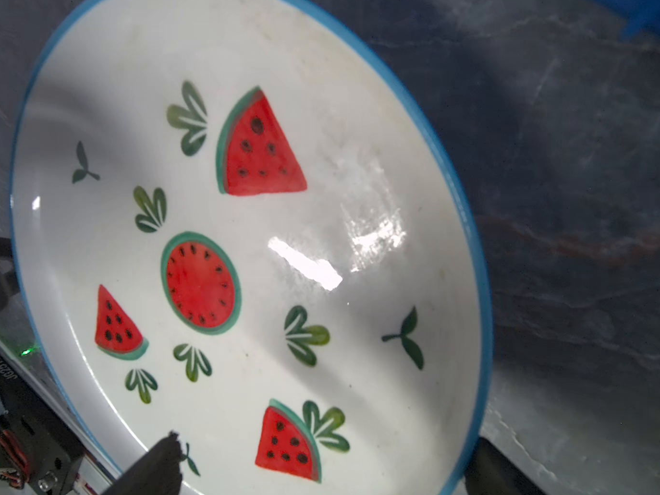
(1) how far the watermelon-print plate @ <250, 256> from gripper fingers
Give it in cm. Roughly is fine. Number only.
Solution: 7
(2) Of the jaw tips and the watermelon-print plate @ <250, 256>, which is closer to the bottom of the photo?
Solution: the jaw tips
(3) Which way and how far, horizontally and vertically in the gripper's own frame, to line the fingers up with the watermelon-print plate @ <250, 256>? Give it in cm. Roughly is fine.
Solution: left by 3, up by 4
